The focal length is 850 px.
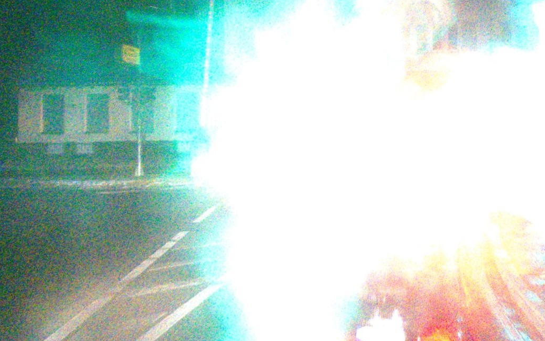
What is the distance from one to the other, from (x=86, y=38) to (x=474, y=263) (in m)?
53.7

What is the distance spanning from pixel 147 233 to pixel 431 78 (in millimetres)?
29357

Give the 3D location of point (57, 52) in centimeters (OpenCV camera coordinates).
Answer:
(-1455, -770, 5960)

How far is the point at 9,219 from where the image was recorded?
15.8 meters

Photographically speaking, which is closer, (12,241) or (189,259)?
(189,259)

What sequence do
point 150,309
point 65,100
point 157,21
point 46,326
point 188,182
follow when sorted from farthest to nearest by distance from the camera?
point 157,21 > point 65,100 > point 188,182 > point 150,309 > point 46,326

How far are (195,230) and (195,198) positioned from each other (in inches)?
142

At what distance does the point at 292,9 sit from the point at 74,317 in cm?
3594

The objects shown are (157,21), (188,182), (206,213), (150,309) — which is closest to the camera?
(150,309)

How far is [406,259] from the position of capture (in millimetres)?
9008

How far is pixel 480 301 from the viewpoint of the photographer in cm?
759

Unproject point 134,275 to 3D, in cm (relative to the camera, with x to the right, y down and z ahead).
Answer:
(-144, 104, 925)

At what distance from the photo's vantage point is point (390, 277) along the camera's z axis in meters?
9.02

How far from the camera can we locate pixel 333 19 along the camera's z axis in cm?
4144

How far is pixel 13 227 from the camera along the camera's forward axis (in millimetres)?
14479

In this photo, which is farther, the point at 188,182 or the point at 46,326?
the point at 188,182

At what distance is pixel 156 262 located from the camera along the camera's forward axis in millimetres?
10136

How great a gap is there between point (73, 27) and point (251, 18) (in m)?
22.9

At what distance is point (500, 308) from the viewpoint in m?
7.22

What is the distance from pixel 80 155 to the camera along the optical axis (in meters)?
42.1

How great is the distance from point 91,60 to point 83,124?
55.7ft

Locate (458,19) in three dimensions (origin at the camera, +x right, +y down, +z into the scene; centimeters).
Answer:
(888, -687, 3992)

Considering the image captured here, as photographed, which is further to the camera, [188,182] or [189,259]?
[188,182]
